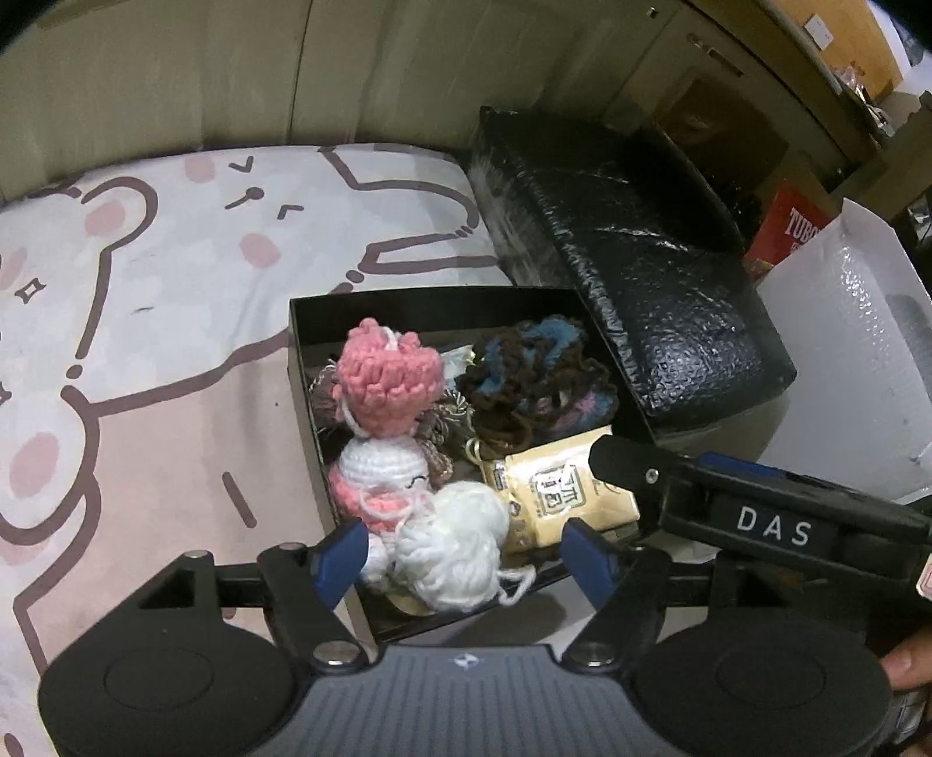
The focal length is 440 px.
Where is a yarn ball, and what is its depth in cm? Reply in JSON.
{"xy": [389, 379], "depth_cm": 18.9}
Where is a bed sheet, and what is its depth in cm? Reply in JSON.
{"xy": [150, 440], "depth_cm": 21.4}
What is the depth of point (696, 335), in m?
0.31
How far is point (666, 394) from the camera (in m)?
0.28
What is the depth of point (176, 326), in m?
0.25
